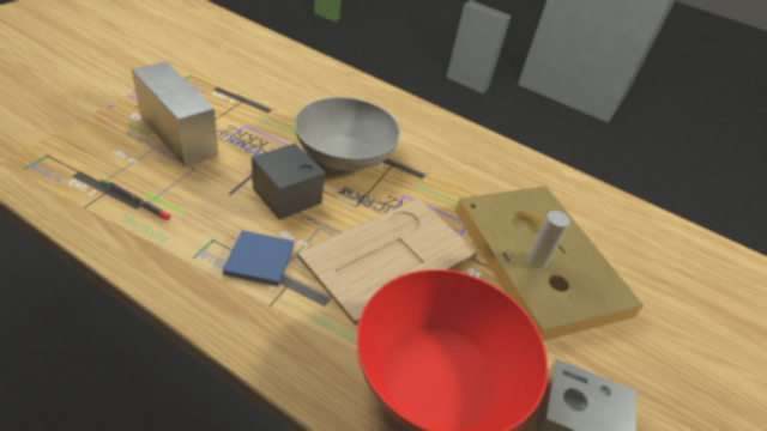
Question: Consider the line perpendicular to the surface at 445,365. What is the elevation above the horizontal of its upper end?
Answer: ~90°.

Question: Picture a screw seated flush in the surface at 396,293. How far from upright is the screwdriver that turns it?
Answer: ~69°.

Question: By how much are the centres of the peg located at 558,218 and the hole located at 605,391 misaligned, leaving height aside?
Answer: ~16.8 cm.

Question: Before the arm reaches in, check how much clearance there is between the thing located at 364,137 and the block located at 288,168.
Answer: ~1.1 cm.

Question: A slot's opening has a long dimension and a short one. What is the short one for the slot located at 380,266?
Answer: ~4.5 cm.

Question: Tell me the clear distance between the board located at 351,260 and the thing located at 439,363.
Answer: ~2.7 cm.

